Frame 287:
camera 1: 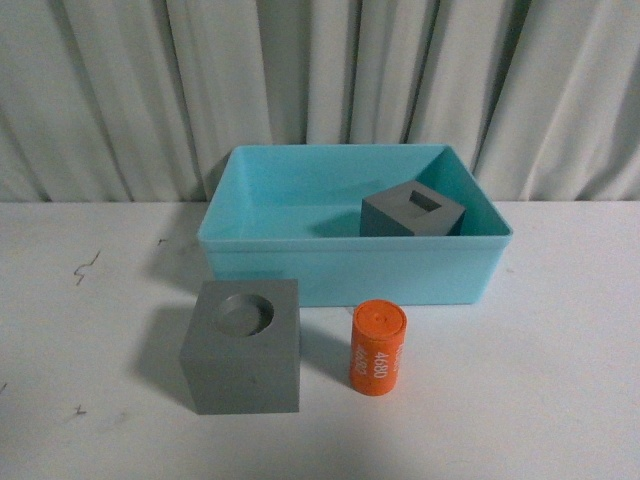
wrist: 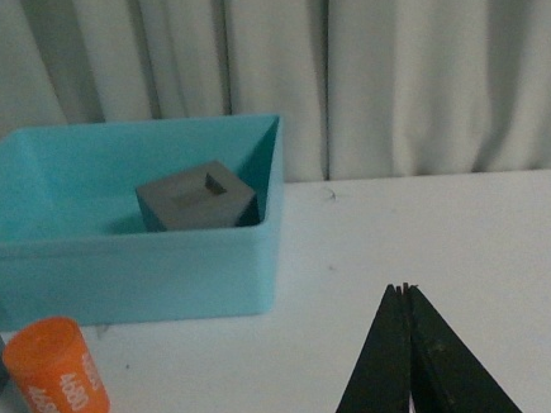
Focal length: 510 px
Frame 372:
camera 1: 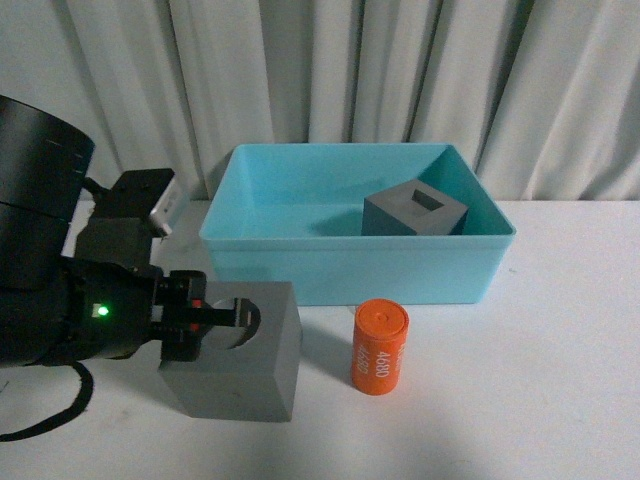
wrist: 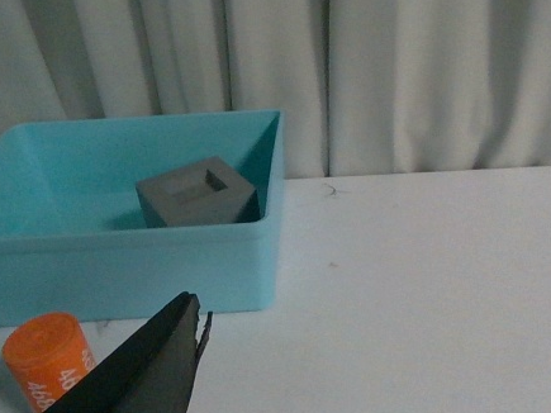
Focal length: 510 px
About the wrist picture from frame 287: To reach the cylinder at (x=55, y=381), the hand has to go left.
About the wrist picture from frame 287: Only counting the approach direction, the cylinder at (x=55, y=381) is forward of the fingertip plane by 143 mm.
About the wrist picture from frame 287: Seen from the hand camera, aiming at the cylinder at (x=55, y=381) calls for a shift down.
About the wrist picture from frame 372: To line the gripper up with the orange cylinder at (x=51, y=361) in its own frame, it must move 190 mm down.
